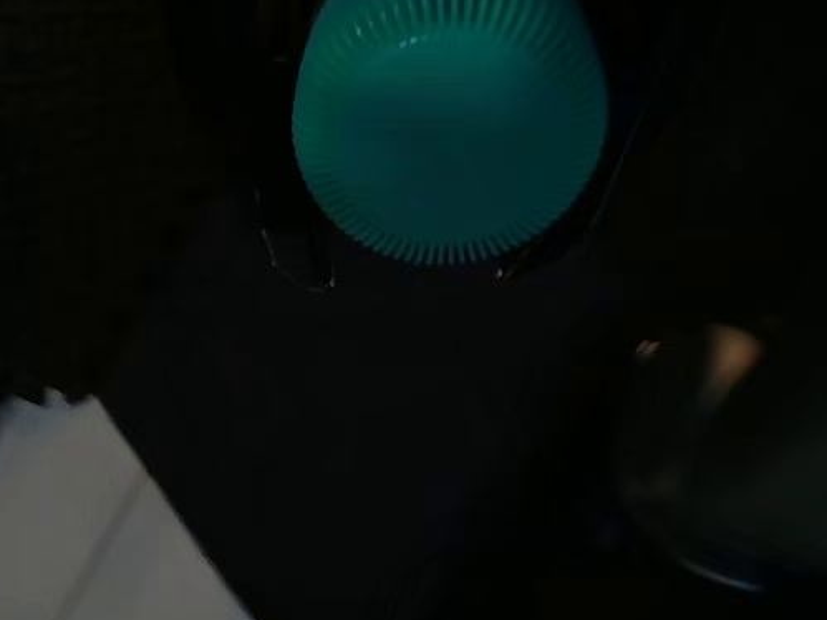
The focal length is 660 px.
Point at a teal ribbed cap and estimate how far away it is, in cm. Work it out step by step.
Location: (449, 116)
Edges: (294, 103), (607, 103)
Apparent size = 607 - 294 = 313 px
Real size: about 3.2 cm
Depth = focal length * real size / apparent size = 660 * 3.2 / 313 = 6.7 cm
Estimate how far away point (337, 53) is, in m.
0.062
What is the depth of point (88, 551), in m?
0.663
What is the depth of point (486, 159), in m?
0.066
